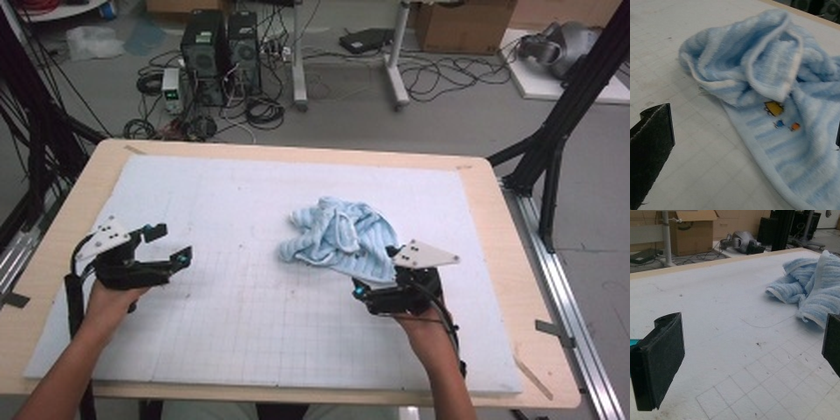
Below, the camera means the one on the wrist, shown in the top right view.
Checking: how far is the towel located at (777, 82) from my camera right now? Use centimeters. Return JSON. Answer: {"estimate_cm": 17.1}
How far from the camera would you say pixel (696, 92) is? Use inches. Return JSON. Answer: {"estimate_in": 8.9}
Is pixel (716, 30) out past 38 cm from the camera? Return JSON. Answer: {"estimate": false}
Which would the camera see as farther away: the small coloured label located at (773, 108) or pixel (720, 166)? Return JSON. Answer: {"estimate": "small coloured label located at (773, 108)"}
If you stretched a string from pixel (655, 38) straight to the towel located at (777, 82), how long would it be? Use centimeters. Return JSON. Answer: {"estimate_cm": 23.3}
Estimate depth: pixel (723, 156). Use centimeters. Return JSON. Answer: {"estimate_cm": 17.2}
